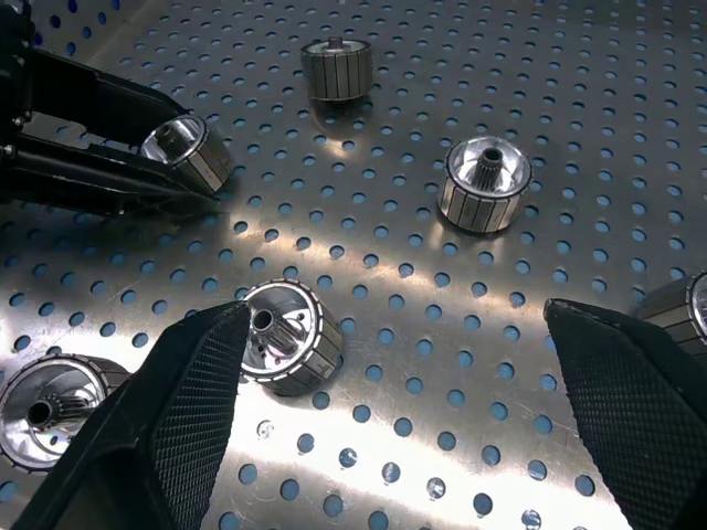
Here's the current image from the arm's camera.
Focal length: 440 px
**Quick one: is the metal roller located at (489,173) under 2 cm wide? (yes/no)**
no

